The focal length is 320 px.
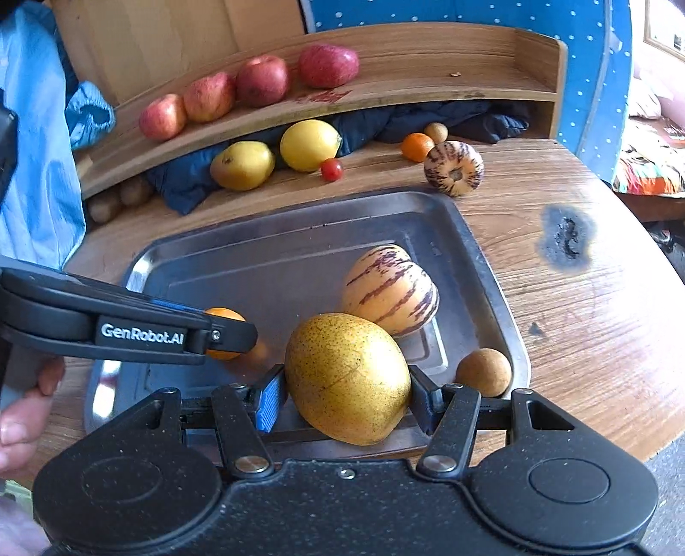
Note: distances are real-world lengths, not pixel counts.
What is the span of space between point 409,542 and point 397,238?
0.724 ft

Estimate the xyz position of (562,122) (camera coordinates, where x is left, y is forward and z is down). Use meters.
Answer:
(-0.343, 0.368, -0.273)

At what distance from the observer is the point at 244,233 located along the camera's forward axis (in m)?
0.26

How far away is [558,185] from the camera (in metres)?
0.26

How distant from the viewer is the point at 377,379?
110 mm

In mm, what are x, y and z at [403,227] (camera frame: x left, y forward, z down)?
(-45, 247, -53)

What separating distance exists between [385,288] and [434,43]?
362 millimetres

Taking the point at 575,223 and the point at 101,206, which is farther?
the point at 101,206

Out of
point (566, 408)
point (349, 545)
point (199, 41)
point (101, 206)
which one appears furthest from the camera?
point (101, 206)

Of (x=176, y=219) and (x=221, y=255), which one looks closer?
(x=221, y=255)

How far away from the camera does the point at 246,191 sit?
32.1 centimetres

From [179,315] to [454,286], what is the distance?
0.17 metres

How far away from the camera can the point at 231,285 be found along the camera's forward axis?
9.41 inches

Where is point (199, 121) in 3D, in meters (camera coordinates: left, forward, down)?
(0.174, 0.310, -0.205)

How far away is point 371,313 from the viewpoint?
0.524 ft

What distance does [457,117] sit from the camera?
315 mm

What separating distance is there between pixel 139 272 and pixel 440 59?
432mm

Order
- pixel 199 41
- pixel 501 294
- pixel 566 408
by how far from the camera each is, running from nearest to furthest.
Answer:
pixel 566 408, pixel 501 294, pixel 199 41

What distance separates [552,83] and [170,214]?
1.587ft

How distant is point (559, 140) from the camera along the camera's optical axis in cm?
39.8

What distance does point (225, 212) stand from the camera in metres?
0.30

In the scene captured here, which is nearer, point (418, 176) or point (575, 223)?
point (575, 223)
